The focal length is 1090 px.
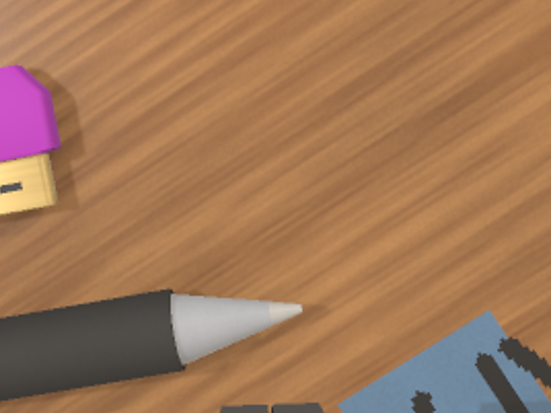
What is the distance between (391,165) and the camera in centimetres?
21.4

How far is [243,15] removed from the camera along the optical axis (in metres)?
0.212

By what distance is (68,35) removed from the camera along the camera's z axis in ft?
0.696

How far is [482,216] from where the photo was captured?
0.706 ft

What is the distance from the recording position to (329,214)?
0.215 metres

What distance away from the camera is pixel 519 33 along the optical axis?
0.212 m
